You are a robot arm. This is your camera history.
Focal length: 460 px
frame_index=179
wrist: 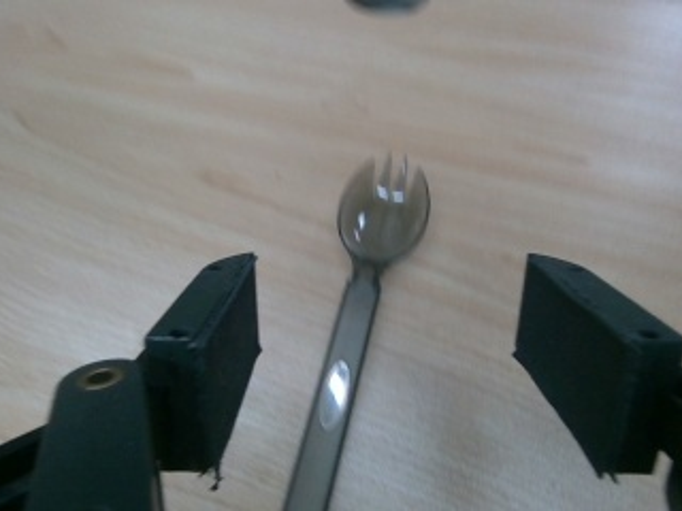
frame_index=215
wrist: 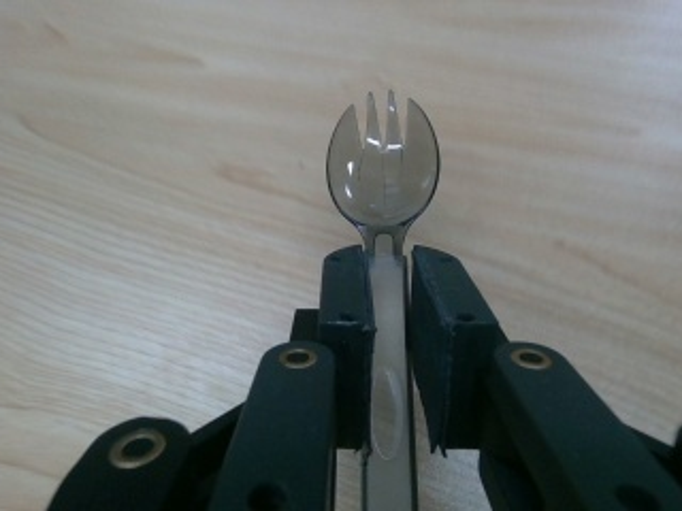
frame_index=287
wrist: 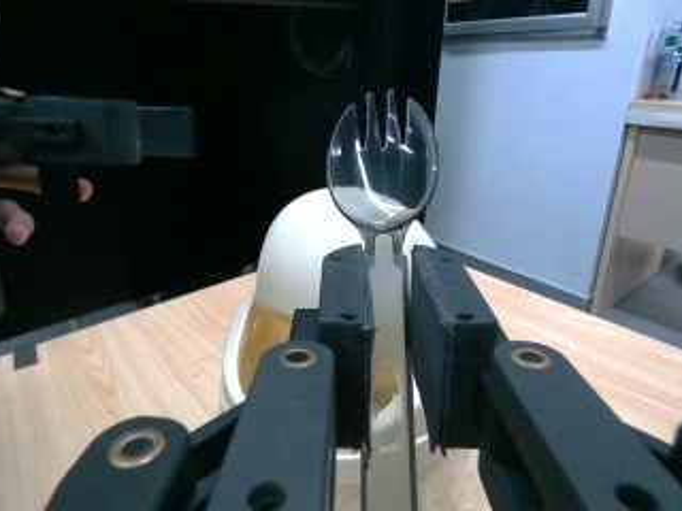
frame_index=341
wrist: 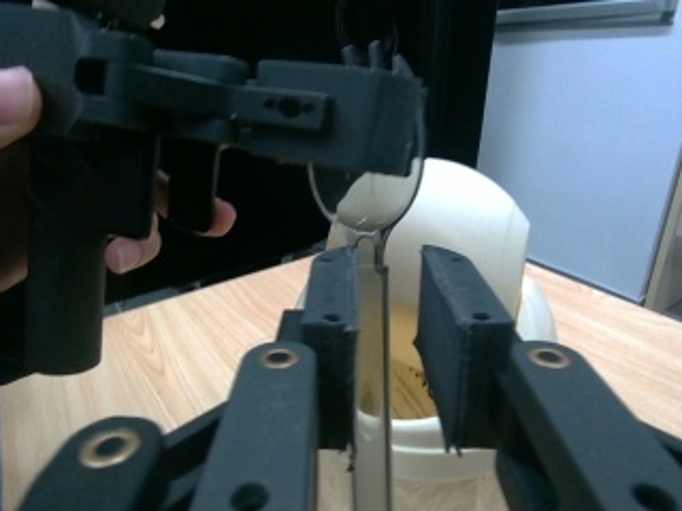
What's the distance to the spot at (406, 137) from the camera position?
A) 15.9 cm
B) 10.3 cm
B)
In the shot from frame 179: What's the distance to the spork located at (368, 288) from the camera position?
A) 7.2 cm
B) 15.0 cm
B)
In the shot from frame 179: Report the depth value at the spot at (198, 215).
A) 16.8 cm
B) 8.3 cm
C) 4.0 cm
A)
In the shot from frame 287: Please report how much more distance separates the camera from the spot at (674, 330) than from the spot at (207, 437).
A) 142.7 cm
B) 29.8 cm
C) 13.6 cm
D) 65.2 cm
A)
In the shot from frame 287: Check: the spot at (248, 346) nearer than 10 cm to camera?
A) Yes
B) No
B)
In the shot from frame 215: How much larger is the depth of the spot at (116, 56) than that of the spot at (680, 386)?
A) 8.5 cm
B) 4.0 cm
A)
